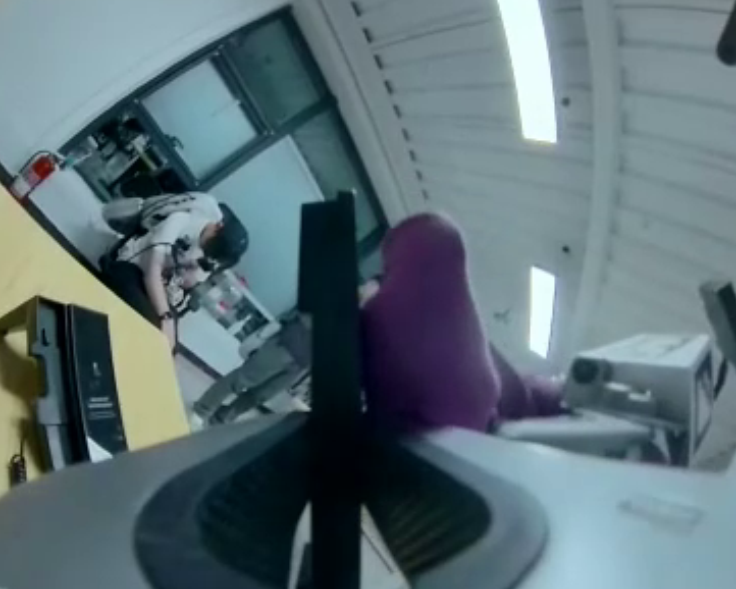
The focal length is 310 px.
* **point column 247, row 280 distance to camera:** 9.4 feet.
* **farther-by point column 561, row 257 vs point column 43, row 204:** 3.4 feet.
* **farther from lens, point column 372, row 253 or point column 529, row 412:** Point column 372, row 253.
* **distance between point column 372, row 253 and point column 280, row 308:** 4.2 feet.
